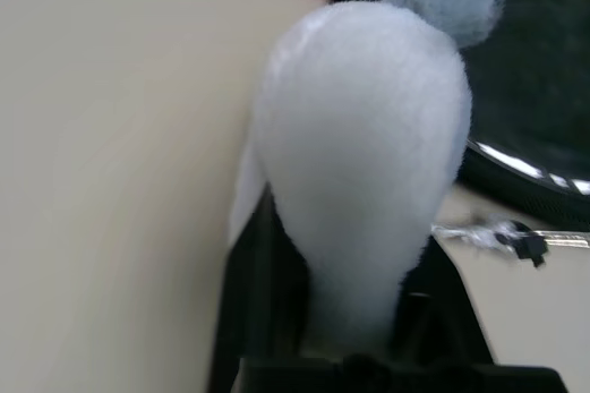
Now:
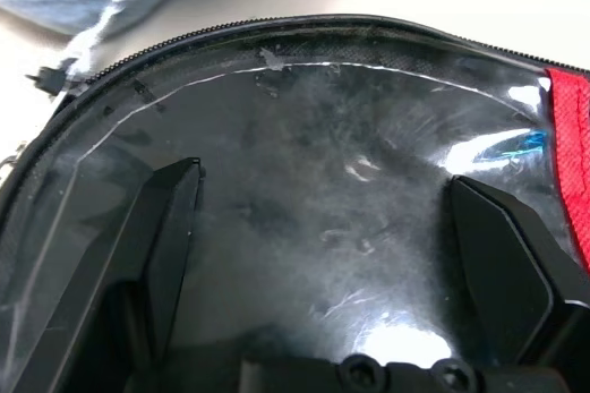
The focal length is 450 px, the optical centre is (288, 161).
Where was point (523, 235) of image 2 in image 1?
on the gripper
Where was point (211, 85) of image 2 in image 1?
out of view
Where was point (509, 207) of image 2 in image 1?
on the gripper
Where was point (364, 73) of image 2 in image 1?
out of view
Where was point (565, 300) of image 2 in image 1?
on the gripper
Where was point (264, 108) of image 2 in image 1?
out of view
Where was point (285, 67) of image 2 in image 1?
out of view
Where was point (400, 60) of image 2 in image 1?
out of view
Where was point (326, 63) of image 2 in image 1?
out of view
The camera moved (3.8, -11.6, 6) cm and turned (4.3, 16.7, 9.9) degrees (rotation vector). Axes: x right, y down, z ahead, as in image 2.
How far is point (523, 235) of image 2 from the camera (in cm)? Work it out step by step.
Same point in image 1: it moves with the camera, so can't triangulate
Estimated depth ≈ 9.2 cm
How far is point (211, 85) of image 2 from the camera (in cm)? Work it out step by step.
Same point in image 1: out of view, so can't triangulate
Estimated depth ≈ 13.0 cm
